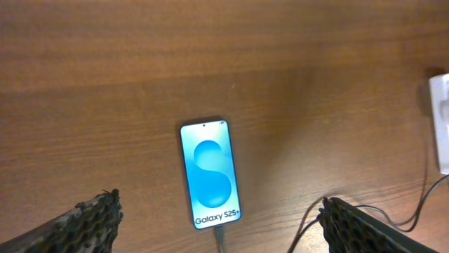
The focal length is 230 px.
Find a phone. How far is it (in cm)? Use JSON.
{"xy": [205, 136], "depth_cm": 34.3}
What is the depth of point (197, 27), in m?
0.355
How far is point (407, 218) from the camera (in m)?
0.452
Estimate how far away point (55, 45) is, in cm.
30.5
